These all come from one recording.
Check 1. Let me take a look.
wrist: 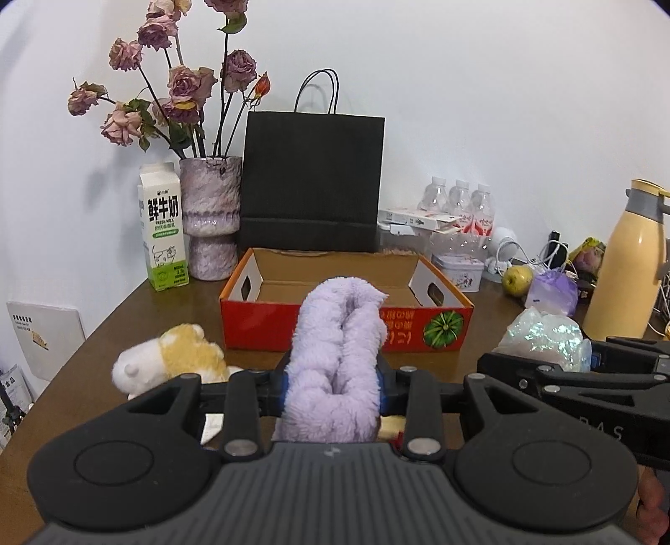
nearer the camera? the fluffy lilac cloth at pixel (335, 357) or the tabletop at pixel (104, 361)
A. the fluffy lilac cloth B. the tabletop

A.

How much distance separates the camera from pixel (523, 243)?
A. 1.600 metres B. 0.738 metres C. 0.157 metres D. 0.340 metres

B.

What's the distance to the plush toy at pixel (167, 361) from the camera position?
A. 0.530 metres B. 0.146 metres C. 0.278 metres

C.

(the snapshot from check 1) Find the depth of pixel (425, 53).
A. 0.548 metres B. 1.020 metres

A.

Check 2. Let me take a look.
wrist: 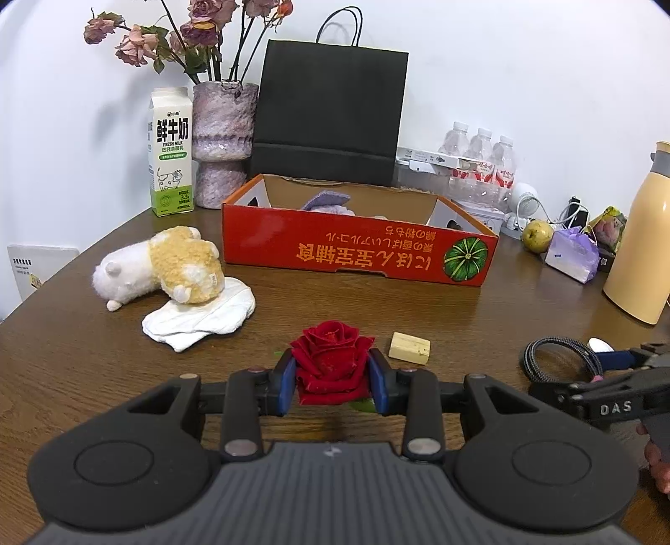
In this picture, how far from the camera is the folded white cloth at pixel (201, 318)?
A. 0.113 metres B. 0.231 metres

B.

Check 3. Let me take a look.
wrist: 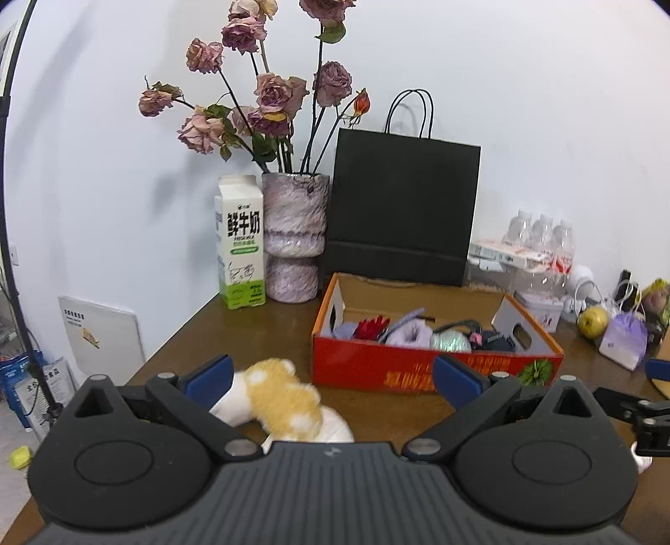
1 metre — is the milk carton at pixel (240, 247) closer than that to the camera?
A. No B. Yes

B.

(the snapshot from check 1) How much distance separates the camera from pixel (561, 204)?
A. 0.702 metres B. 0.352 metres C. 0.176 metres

A.

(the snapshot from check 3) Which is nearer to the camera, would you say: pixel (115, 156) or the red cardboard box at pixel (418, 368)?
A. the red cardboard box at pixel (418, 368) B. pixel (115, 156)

A.

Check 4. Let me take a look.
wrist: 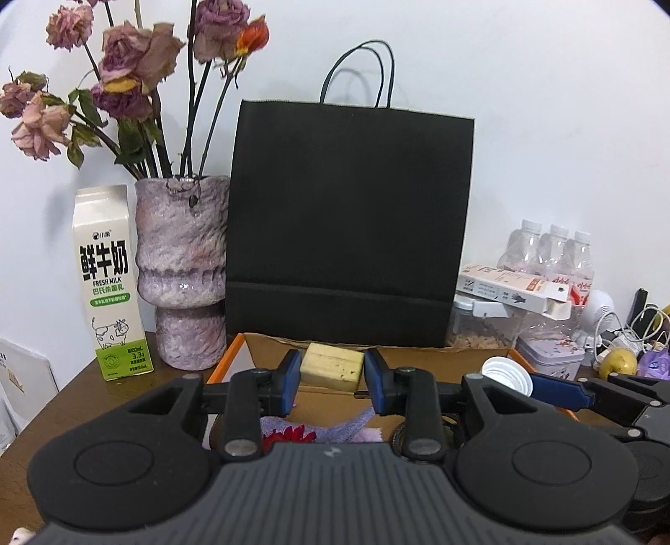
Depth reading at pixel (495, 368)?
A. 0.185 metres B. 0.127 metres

A.

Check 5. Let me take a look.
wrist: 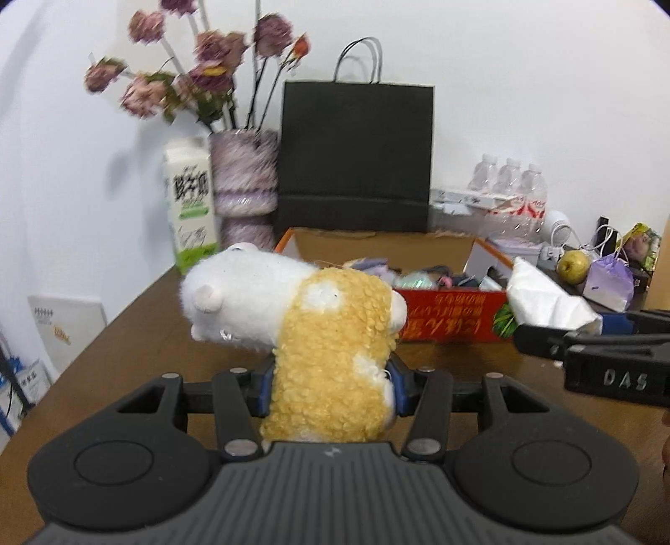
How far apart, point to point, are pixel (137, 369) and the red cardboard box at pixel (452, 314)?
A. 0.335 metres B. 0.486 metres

A.

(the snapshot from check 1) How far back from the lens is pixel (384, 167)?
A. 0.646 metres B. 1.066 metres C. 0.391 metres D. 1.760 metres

A.

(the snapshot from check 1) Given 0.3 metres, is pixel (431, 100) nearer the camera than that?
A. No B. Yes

A.

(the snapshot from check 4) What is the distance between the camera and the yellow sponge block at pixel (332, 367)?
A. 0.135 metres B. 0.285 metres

A.

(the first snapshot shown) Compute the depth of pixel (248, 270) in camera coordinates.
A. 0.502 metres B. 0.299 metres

A.

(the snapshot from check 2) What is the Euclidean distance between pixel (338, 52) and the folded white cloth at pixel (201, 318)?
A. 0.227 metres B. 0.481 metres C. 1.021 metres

B.

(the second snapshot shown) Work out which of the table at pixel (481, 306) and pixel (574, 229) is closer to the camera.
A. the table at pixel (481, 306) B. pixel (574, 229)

A.

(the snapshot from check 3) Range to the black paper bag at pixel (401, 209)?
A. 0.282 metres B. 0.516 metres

B.

